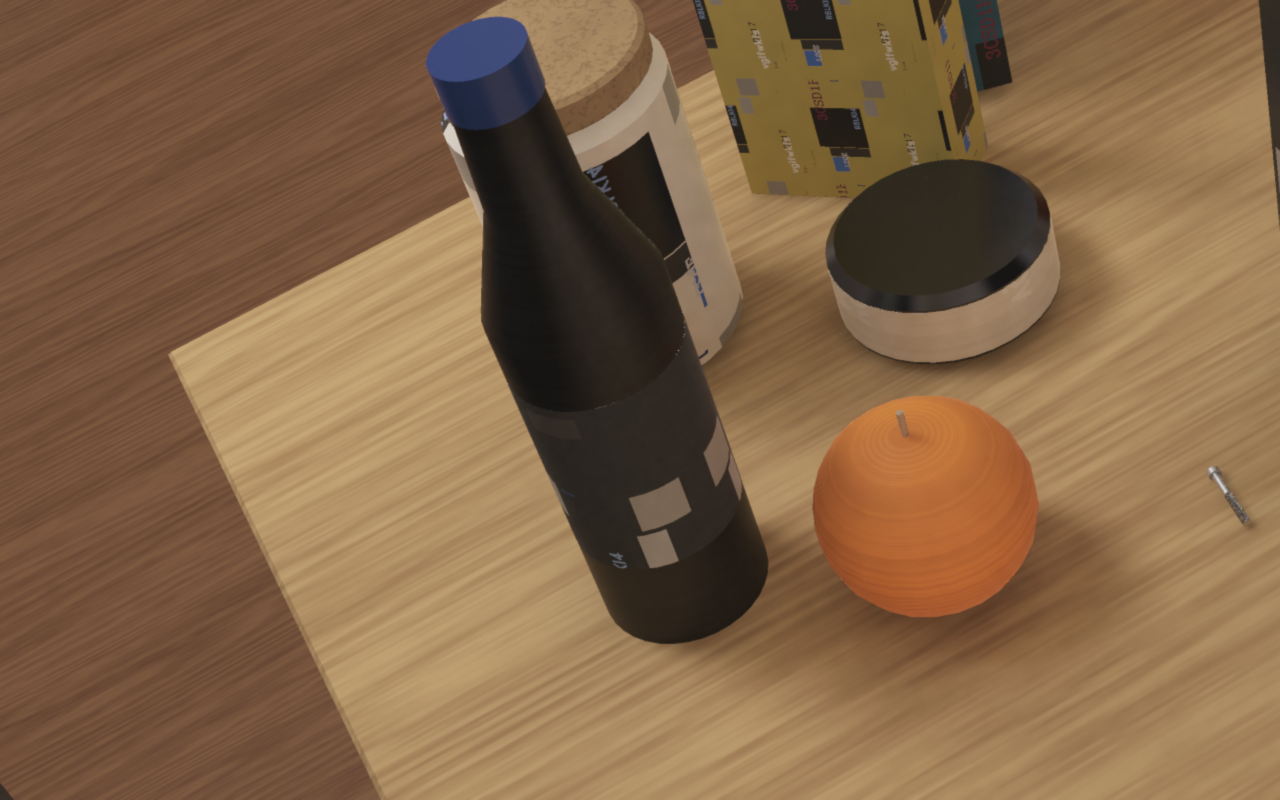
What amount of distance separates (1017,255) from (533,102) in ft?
0.79

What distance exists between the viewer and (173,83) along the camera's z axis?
2.35 metres

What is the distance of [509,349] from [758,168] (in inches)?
10.45

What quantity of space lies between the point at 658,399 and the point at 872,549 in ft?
0.27

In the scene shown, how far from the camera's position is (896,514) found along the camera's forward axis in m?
0.66

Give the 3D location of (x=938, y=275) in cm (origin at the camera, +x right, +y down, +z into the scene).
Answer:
(10.9, -4.5, 77.3)

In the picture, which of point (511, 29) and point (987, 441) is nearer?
point (511, 29)

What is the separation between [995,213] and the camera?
788 millimetres

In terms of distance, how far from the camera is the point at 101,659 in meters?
1.73

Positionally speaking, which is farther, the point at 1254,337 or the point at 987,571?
the point at 1254,337

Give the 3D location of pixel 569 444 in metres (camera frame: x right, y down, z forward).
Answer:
(-0.022, 0.014, 0.665)

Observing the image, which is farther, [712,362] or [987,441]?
[712,362]

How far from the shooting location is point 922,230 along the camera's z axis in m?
0.79

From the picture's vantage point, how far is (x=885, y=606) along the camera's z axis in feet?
2.25

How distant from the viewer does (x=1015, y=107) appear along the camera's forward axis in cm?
88.7

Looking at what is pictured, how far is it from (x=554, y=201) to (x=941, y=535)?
0.16 metres

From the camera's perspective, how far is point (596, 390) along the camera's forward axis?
2.121ft

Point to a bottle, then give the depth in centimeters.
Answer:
(598, 356), 63.8 centimeters
